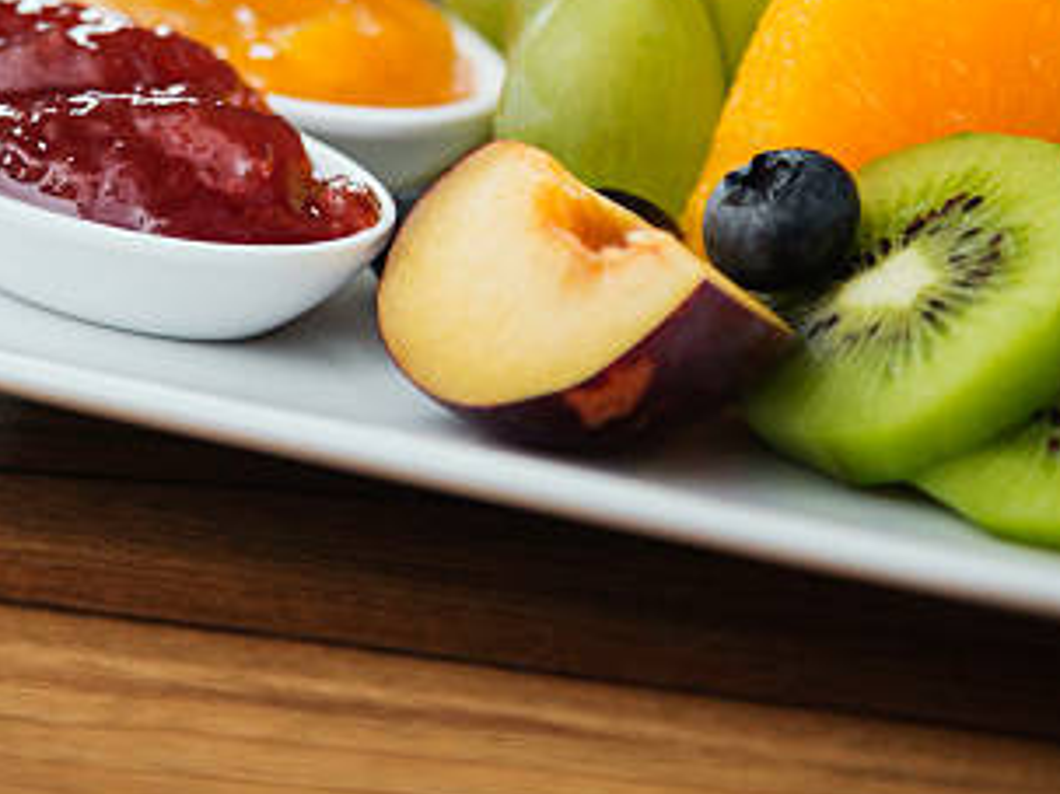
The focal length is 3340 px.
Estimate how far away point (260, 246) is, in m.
0.390
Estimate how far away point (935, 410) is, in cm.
35.9
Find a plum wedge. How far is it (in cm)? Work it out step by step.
Location: (561, 309)
Endpoints: (393, 253), (764, 372)
Size in the image = sqrt((764 - 393)^2 + (372 - 253)^2) = 390 px
Actual size: about 4.3 cm
Depth = focal length * actual size / size in the image = 3340 * 4.3 / 390 = 36.8 cm
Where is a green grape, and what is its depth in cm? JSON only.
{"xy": [620, 78], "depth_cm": 42.3}
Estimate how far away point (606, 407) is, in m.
0.363
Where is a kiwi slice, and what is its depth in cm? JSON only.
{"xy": [946, 309], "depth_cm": 36.7}
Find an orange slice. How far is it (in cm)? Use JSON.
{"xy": [963, 57], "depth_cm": 39.7}
